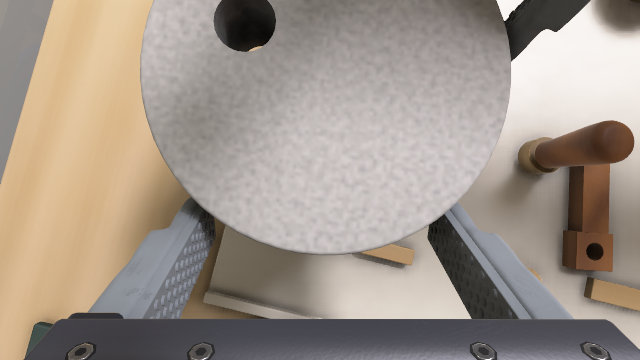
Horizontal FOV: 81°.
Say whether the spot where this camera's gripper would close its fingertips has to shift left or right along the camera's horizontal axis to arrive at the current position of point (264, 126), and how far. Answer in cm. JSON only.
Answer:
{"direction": "left", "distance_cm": 2.0}

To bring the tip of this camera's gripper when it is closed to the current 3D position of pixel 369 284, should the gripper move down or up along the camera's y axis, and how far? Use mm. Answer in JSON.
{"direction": "down", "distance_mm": 65}

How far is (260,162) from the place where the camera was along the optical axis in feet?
0.421

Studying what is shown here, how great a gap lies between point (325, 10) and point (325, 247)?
0.082 meters

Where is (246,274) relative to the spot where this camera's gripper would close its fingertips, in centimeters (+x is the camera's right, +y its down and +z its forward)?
(-5.8, 5.6, 12.6)

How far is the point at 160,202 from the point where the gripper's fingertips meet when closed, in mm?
187

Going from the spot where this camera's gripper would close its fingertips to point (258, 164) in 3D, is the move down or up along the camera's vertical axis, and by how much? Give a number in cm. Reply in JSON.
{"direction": "up", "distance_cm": 2.2}

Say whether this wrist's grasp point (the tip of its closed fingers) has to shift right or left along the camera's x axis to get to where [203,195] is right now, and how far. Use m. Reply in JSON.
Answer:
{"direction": "left", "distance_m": 0.041}

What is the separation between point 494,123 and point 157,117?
0.382ft

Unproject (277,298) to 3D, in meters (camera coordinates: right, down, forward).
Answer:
(-0.033, 0.091, 0.288)

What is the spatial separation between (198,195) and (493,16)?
12.0cm

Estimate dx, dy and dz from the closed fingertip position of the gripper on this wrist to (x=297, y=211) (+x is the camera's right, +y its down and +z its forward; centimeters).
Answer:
(-0.9, -0.6, -3.5)

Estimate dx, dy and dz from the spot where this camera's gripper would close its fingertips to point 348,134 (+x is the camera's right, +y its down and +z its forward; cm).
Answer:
(0.8, -3.2, -3.3)

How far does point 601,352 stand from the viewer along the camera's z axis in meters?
0.068

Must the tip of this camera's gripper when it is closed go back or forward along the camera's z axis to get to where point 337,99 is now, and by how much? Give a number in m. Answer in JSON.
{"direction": "back", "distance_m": 0.033}

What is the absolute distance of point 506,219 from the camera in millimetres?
297

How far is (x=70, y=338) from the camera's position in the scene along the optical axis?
68 mm

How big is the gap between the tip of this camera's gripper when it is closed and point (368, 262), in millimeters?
142

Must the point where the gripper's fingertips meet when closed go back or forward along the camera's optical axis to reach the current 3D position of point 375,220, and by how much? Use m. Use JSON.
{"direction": "back", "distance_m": 0.034}

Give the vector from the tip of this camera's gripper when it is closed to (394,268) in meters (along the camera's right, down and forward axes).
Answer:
(0.057, 0.053, 0.129)
